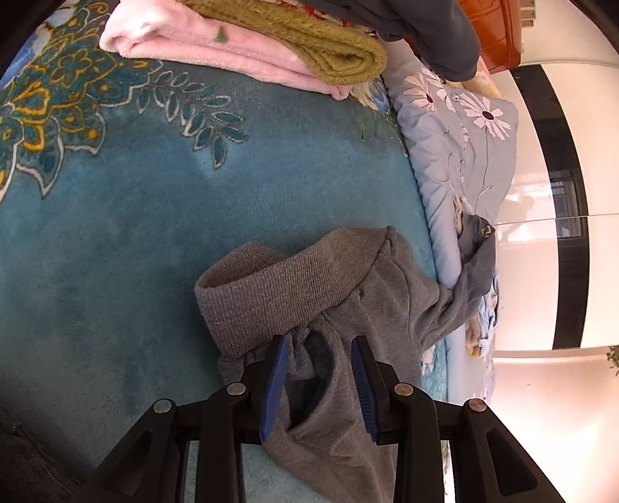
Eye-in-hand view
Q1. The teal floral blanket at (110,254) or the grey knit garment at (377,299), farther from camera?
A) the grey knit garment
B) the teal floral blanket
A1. A) the grey knit garment

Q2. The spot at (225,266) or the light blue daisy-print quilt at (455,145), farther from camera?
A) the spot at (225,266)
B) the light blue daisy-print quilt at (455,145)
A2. B) the light blue daisy-print quilt at (455,145)

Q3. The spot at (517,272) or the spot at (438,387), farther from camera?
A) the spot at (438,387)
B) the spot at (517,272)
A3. B) the spot at (517,272)

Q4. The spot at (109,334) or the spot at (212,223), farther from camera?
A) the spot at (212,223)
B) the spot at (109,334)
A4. A) the spot at (212,223)

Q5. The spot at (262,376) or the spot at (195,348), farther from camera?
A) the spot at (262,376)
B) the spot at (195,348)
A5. B) the spot at (195,348)

